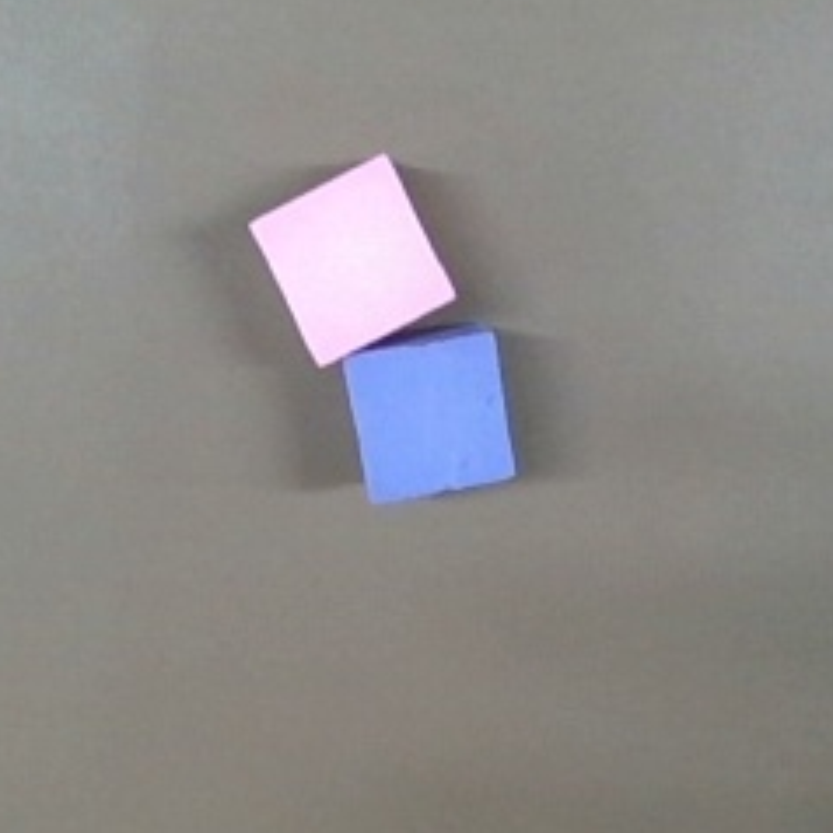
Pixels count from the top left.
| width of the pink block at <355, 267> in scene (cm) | 5.9 |
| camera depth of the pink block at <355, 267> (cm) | 52.1 |
